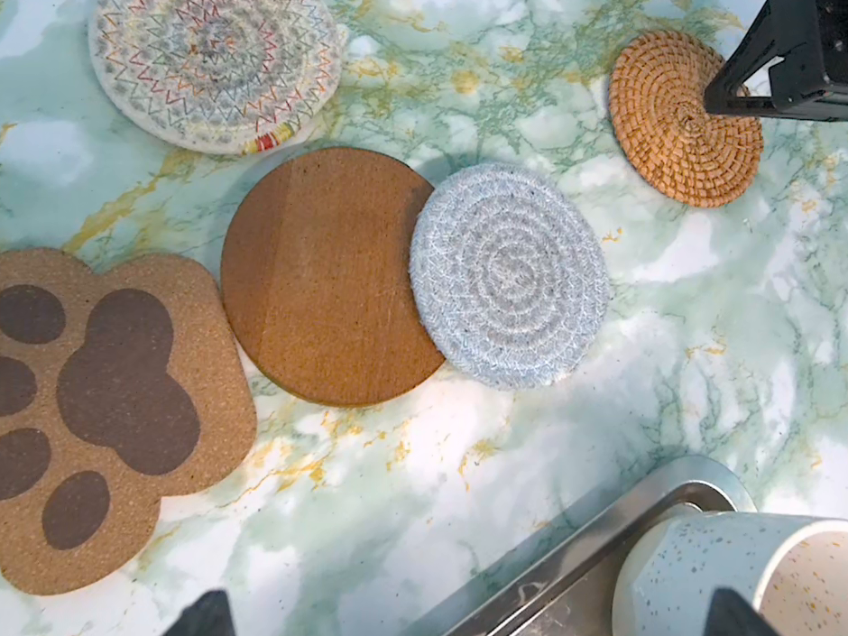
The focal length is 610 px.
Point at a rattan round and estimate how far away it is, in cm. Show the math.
Position in the image: (678, 147)
Endpoints: (633, 39), (730, 202)
Size in pixels = sqrt((730 - 633)**2 + (202 - 39)**2) = 190 px
Physical size ~ 10.7 cm
Depth = focal length * physical size / size in pixels = 610 * 10.7 / 190 = 34.4 cm
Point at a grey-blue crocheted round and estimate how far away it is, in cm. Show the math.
Position in the image: (507, 287)
Endpoints: (478, 164), (537, 386)
Size in pixels = sqrt((537 - 478)**2 + (386 - 164)**2) = 230 px
Physical size ~ 10.3 cm
Depth = focal length * physical size / size in pixels = 610 * 10.3 / 230 = 27.3 cm
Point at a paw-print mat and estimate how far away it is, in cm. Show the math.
Position in the image: (60, 418)
Endpoints: (16, 251), (95, 581)
Size in pixels = sqrt((95 - 16)**2 + (581 - 251)**2) = 339 px
Physical size ~ 11.8 cm
Depth = focal length * physical size / size in pixels = 610 * 11.8 / 339 = 21.2 cm
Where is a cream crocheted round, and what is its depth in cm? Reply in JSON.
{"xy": [214, 43], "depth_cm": 27.8}
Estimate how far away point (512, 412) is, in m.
0.287
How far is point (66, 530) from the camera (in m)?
0.215
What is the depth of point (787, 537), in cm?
20.6
